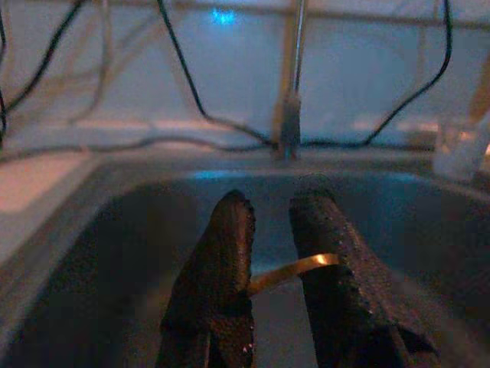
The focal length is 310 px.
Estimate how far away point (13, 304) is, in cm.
19.4
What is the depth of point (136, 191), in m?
0.366
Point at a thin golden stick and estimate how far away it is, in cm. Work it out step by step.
Position in the image: (294, 269)
Edge pixels: (248, 287), (338, 254)
Size in pixels = sqrt((338 - 248)**2 + (287 - 254)**2) = 96 px
Real size ~ 2.1 cm
Distance from the camera = focal length * real size / size in pixels = 310 * 2.1 / 96 = 6.8 cm
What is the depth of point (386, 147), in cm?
51.6
